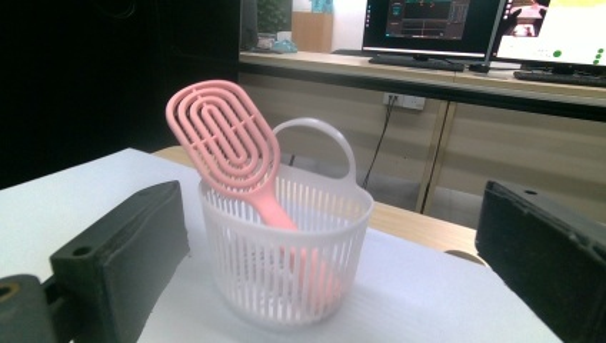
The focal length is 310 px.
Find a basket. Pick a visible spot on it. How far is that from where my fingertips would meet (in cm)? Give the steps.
Where the fingertips would meet: pixel (327, 189), depth ≈ 11.2 cm
Basket: pixel (283, 269), depth ≈ 20.9 cm
Forward = object depth - fingertip depth = 20.9 - 11.2 = 9.7 cm
Right of the fingertips ≈ -2.2 cm
Down from the fingertips ≈ 6.0 cm
Straight-line distance = √(forward² + right² + down²) = √(9.7² + (-2.2)² + 6.0²) = 11.6 cm
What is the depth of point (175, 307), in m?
0.25
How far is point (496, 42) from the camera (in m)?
1.37
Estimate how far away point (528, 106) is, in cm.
85.7
